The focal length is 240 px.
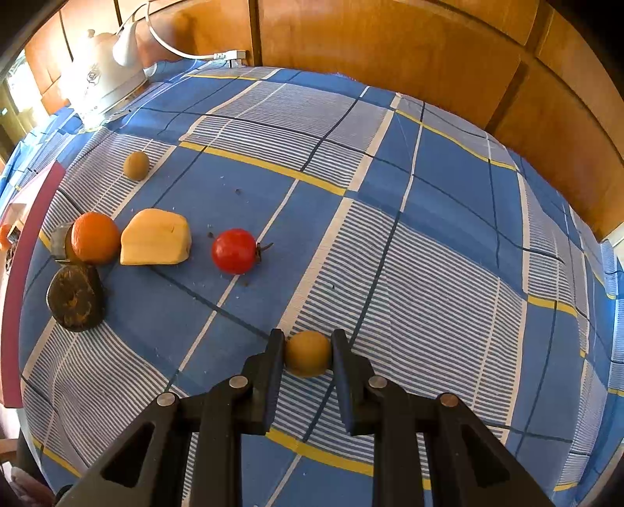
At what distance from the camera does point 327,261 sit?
14.3 centimetres

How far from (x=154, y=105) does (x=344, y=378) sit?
1.211 feet

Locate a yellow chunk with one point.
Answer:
(156, 238)

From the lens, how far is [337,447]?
0.10 meters

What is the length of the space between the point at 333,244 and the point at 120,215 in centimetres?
17.5

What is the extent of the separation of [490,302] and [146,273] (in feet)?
0.79

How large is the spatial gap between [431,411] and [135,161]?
25.9 cm

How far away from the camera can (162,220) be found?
125mm

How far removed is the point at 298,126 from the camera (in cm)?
19.2

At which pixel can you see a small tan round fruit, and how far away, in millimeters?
[307, 356], 107 millimeters

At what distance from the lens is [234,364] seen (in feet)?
0.39

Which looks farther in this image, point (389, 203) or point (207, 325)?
point (389, 203)

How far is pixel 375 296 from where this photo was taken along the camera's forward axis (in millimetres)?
135

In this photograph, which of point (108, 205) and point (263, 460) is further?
point (108, 205)

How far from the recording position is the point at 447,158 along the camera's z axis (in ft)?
0.62

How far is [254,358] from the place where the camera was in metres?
0.10

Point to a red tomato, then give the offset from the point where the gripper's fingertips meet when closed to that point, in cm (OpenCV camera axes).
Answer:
[233,252], offset (-4.1, -4.7, -0.5)

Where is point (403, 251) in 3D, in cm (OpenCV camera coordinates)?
(6.3, -1.4, 14.8)

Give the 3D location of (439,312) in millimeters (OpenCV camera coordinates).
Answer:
(83, 25, 133)

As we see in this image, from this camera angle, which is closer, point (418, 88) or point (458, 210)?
point (458, 210)
